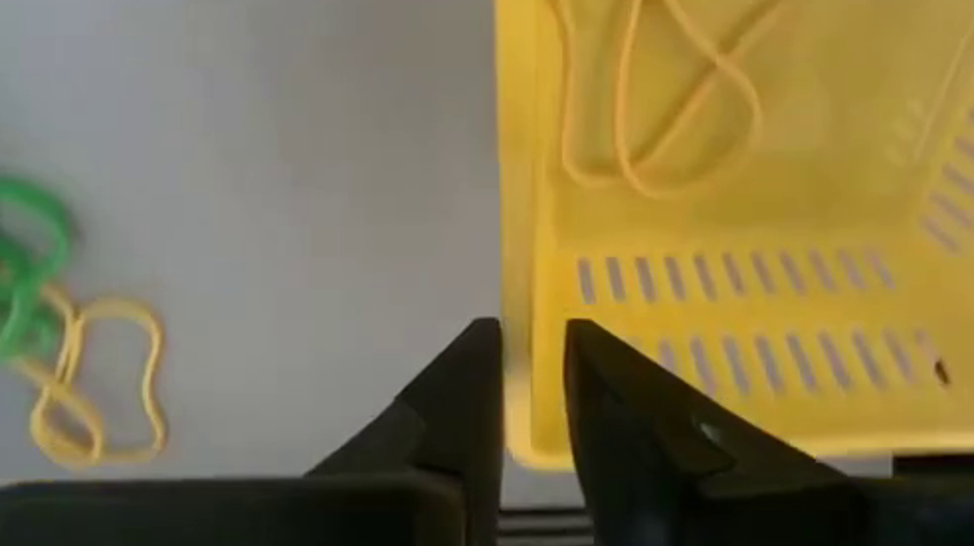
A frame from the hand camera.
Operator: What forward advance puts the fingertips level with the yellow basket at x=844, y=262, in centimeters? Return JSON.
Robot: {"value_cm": 4.7}
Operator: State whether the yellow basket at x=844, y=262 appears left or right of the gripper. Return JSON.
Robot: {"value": "right"}
